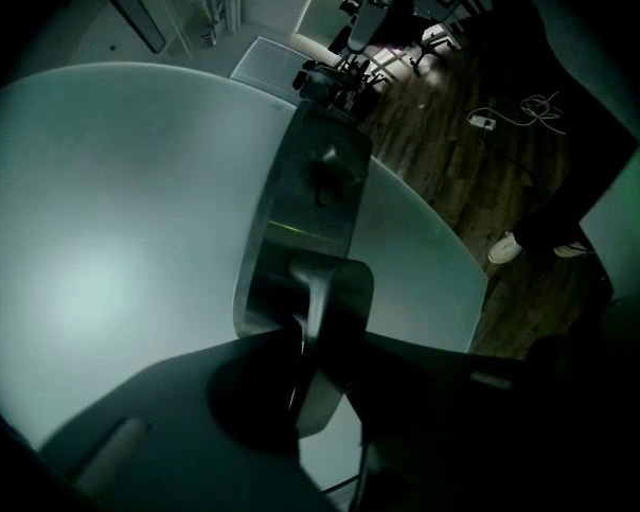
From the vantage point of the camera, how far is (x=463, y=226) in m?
0.761

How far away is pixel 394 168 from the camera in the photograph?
1310mm

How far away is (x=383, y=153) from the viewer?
4.849 feet

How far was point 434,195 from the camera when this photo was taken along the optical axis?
94.4cm

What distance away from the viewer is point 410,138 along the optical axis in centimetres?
116.4

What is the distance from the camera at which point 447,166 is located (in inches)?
33.96

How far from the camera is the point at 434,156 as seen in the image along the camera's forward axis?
95.0 cm

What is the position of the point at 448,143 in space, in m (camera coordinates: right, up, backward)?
(0.968, 0.832, -0.847)

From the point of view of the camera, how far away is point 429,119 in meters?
0.985

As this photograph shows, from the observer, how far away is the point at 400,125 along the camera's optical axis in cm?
129.6
